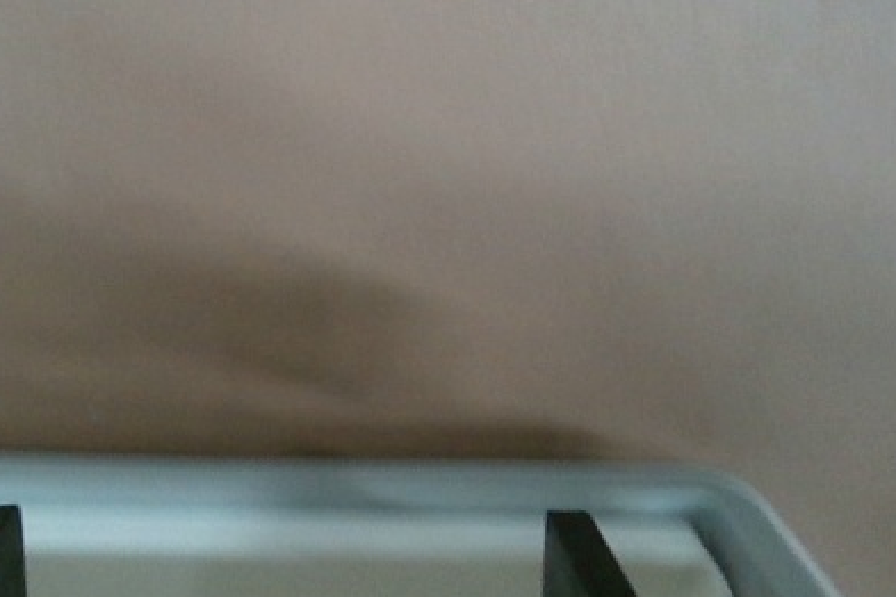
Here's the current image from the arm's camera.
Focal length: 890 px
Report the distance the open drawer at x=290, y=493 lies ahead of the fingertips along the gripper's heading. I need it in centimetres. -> Estimated 4.8 centimetres.
